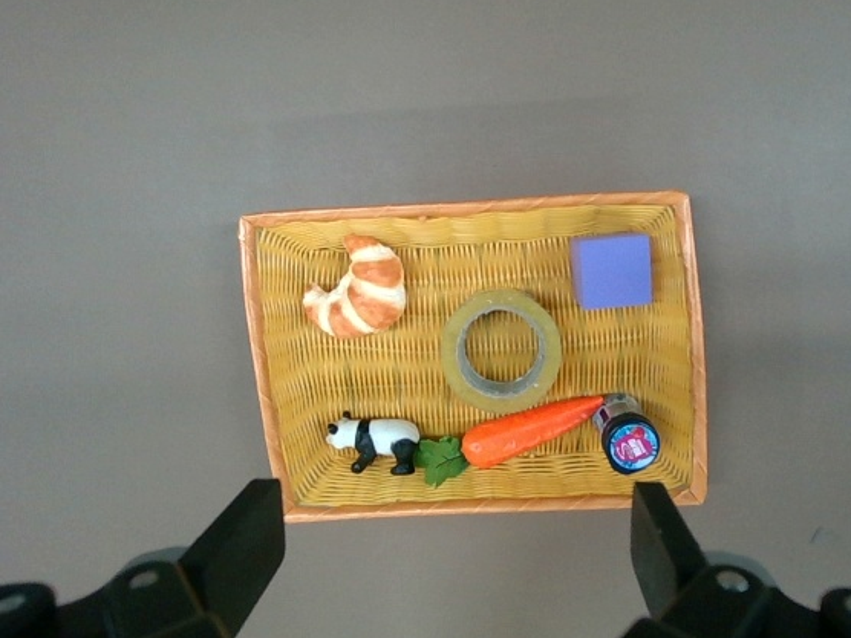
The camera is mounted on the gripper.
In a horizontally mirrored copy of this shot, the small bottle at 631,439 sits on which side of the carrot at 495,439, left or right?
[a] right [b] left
[b] left
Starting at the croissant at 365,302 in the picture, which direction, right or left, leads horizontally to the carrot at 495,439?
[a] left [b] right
[b] right
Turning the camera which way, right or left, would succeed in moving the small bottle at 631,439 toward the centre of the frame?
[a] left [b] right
[b] right
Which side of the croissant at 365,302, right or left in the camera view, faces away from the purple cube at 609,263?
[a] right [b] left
[b] left
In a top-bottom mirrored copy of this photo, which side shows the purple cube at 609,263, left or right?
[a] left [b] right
[b] right
